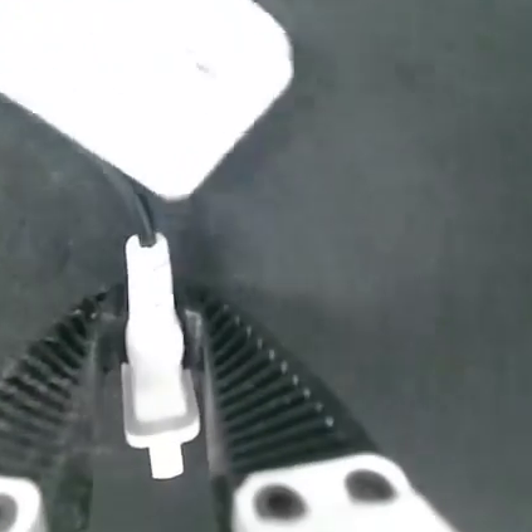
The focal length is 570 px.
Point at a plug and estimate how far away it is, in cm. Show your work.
Location: (159, 372)
Endpoints: (153, 244), (164, 478)
Apparent size = √((164 − 153)² + (478 − 244)²) = 234 px
Real size ≈ 5.0 cm
Depth = focal length × real size / apparent size = 570 × 5.0 / 234 = 12.2 cm
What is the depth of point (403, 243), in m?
0.12
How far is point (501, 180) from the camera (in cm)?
11.2
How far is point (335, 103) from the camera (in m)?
0.11
